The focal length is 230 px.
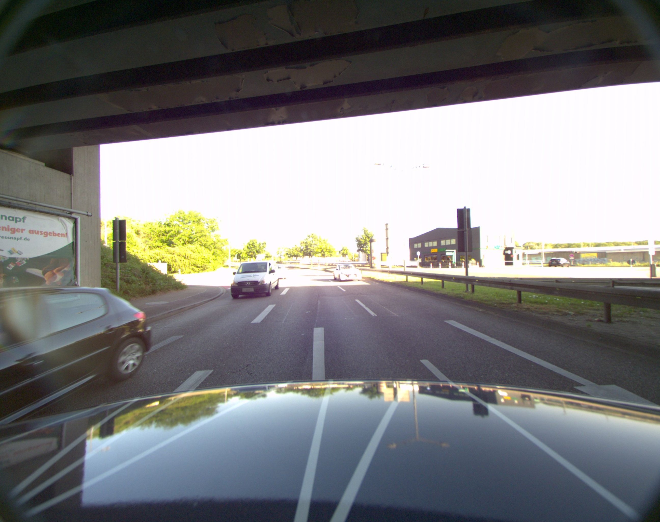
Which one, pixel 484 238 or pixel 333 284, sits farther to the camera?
pixel 484 238

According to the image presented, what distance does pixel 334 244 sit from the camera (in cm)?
5230

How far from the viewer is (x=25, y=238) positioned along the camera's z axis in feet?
20.8

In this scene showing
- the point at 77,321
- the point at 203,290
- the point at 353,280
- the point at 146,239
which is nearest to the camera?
the point at 77,321

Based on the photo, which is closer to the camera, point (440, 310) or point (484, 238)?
point (440, 310)

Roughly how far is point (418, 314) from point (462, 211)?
514 cm

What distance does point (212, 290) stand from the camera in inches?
616

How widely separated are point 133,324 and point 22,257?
6040mm

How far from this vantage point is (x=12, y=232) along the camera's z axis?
20.0ft

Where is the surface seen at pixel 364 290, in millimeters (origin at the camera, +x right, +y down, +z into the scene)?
(1878, 1534, 13245)

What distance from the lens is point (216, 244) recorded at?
52.0 m

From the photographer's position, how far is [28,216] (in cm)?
641

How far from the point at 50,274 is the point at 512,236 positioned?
57.9 m

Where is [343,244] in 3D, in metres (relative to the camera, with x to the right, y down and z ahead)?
(3.57, -5.55, 67.22)

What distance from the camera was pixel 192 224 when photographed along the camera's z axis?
53.1 m

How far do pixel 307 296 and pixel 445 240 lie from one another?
4422 centimetres

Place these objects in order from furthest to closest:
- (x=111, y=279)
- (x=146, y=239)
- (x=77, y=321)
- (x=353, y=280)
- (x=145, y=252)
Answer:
(x=146, y=239)
(x=145, y=252)
(x=353, y=280)
(x=111, y=279)
(x=77, y=321)

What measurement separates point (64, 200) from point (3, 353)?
7.79 meters

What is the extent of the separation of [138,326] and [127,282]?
33.2ft

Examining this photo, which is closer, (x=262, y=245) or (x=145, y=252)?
(x=145, y=252)

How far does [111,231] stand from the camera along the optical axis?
31.9 ft

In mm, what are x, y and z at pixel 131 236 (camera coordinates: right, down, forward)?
(-37879, -5031, 43951)

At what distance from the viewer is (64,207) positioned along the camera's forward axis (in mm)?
7381
